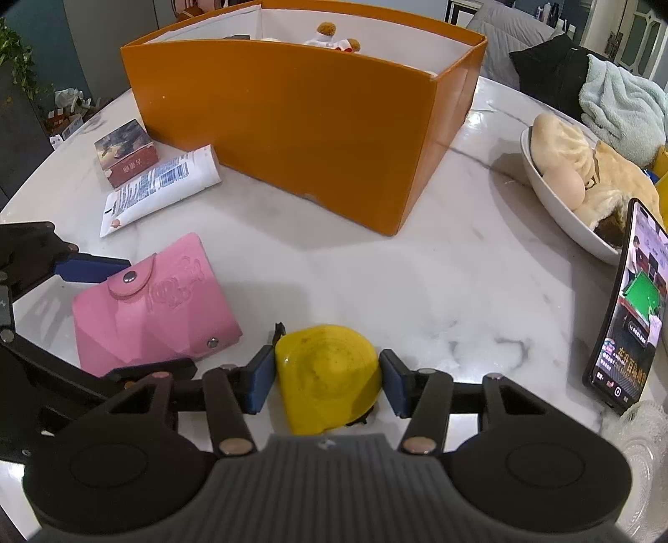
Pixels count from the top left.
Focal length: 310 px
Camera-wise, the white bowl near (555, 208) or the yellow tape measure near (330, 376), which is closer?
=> The yellow tape measure.
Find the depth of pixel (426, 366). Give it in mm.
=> It's 166 mm away.
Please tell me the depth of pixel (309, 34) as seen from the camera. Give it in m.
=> It's about 0.299 m away.
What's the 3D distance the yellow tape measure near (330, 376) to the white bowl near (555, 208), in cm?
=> 21.2 cm or so.
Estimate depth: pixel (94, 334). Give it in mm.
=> 141 mm.
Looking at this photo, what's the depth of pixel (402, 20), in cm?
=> 23.8 cm.
